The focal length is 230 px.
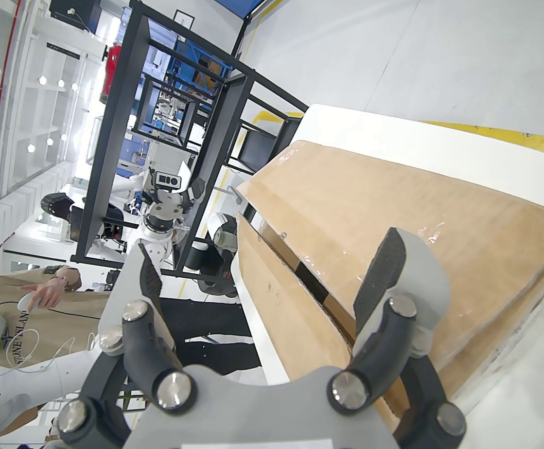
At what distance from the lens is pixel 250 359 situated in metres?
1.174

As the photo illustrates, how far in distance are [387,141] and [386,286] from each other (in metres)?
0.412

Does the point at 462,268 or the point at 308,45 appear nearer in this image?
the point at 462,268

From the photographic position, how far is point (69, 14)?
2.778 metres

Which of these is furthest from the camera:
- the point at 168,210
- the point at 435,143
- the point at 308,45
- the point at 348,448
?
the point at 308,45

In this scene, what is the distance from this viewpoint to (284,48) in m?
2.345

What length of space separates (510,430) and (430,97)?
1205 millimetres

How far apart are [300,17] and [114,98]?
2.456 metres

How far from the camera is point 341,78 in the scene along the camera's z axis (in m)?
1.537

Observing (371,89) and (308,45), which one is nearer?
(371,89)

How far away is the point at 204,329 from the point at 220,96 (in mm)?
1027

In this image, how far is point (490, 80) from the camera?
2.665ft

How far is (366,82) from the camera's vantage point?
134.3cm

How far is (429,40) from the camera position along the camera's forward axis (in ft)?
3.472

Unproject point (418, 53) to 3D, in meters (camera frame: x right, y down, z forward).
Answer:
(0.723, -0.841, 1.097)

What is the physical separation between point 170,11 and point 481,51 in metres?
3.976

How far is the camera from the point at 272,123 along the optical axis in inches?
82.82

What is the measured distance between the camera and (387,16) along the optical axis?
4.278 ft

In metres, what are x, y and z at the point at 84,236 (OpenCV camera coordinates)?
(-0.601, 0.042, 0.734)

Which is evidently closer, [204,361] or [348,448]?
[348,448]

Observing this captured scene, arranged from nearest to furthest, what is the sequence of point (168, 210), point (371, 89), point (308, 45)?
point (168, 210)
point (371, 89)
point (308, 45)

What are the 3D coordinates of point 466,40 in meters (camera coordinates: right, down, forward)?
(0.826, -0.780, 0.907)
